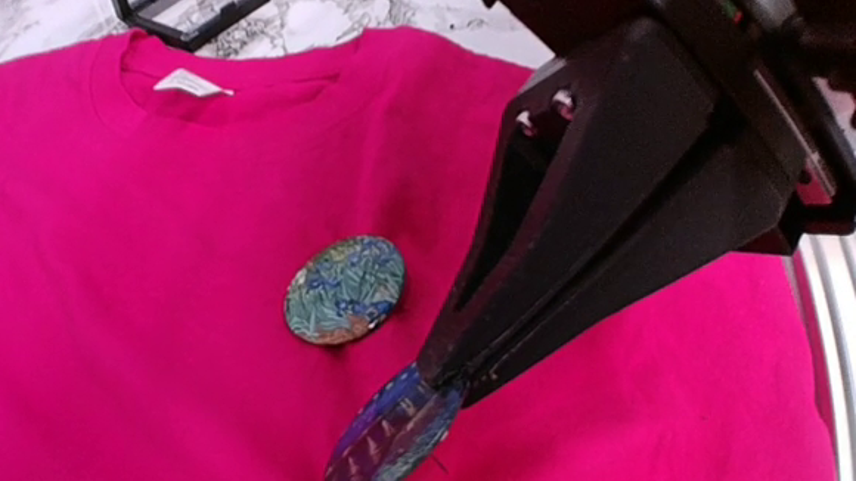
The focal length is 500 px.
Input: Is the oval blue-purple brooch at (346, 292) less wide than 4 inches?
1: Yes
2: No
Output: 1: Yes
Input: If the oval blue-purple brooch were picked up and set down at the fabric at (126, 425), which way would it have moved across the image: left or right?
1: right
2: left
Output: 2: left
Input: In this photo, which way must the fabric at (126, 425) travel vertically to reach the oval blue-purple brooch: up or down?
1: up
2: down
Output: 1: up
